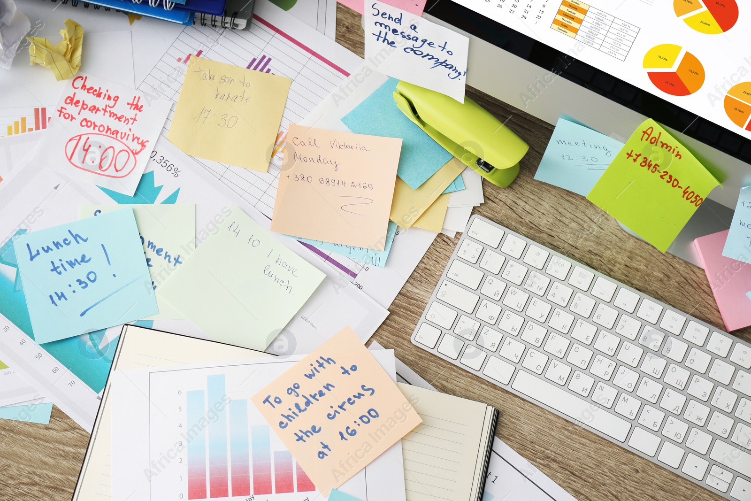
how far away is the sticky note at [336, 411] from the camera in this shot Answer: 18.9 in
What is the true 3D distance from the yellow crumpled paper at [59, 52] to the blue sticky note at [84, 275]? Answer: 6.6 in
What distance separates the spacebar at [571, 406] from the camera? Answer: 18.7 in
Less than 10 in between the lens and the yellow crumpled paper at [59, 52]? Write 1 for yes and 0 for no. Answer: 0
